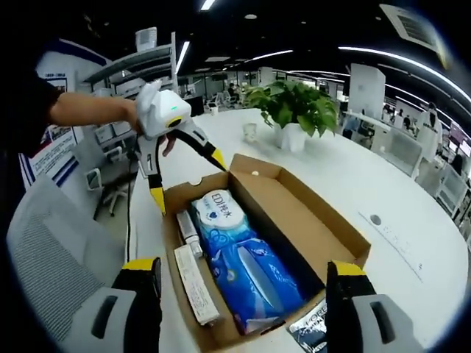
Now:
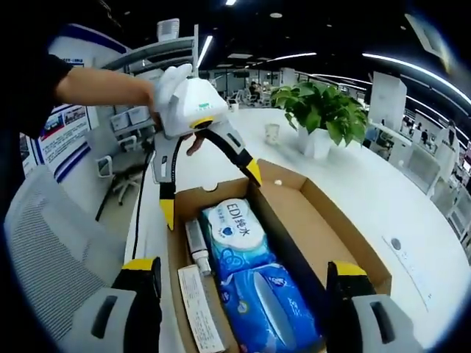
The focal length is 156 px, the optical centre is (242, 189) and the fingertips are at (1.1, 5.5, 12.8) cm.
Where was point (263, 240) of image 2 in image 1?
[244, 220]
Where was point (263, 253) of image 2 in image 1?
[244, 230]
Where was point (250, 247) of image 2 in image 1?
[233, 225]
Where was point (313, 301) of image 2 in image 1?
[293, 267]
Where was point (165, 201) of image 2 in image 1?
[155, 190]
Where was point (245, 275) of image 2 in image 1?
[230, 247]
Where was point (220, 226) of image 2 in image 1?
[207, 212]
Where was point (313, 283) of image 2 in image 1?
[293, 253]
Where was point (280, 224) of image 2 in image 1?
[258, 206]
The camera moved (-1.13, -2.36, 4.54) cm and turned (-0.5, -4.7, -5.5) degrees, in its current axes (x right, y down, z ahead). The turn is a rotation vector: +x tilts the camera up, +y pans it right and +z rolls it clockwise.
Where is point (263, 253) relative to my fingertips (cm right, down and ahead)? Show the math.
Match in image 1: (244, 230)
Lens distortion: too large to triangulate
Depth: about 20.5 cm
Right of the camera: about 2.8 cm
Down from the camera: about 9.0 cm
Offset = (right, down, depth) - fingertips = (2.8, 9.0, 20.5) - (1.1, 5.5, 12.8) = (1.7, 3.5, 7.7) cm
Between the fingers? no
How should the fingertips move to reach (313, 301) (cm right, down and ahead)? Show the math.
Match in image 1: (293, 267)
Lens distortion: too large to triangulate
Depth: about 13.6 cm
Right of the camera: about 8.5 cm
Down from the camera: about 13.5 cm
Offset = (right, down, depth) - fingertips = (8.5, 13.5, 13.6) - (1.1, 5.5, 12.8) = (7.4, 8.0, 0.8) cm
Between the fingers? no
